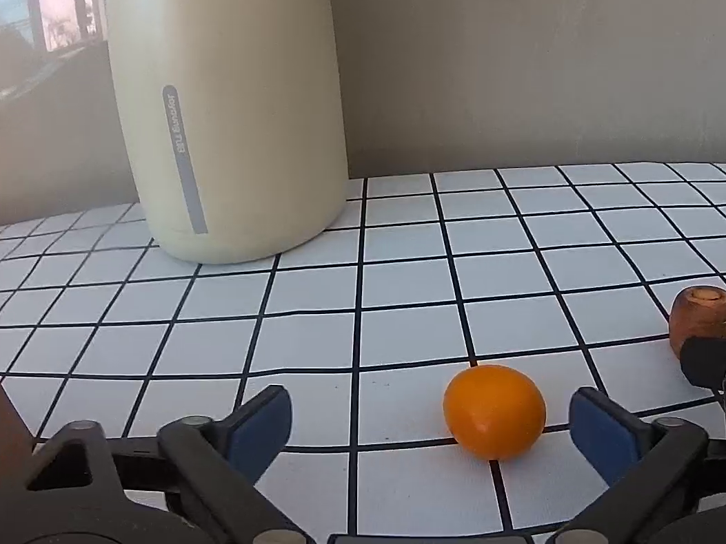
In camera coordinates, the brown carrot stub has a depth of 17.9cm.
In camera coordinates, the checked table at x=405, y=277 has a depth of 25.8cm.
In camera coordinates, the cream jug has a depth of 21.9cm.
In camera coordinates, the small orange has a depth of 15.3cm.
The actual distance between the small orange at x=493, y=421 and the cream jug at x=225, y=70 is close to 19.5cm.
The true width of the small orange is 3.3cm.
